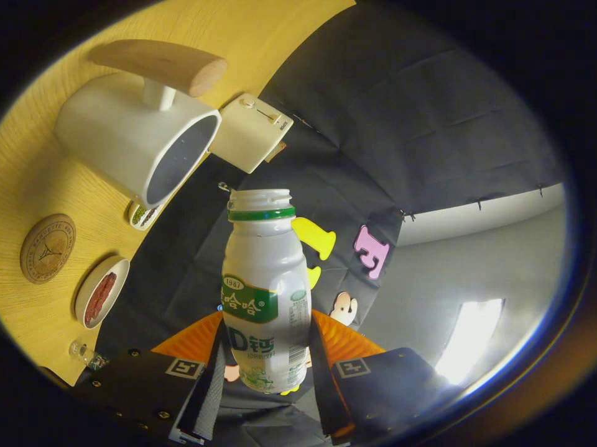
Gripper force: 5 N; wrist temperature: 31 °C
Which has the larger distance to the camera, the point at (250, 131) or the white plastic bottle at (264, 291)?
point at (250, 131)
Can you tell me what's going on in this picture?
A robot gripper with orange fingers holds a white and green bottle, with a wooden table, a white mug-like container, small dishes and colourful letters around it.
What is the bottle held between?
The gripper's two orange fingers
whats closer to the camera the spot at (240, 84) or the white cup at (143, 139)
white cup at (143, 139)
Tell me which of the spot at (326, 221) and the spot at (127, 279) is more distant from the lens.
spot at (326, 221)
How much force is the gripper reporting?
5 N
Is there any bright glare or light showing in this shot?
Yes, a bright rectangular light glows at the lower right.
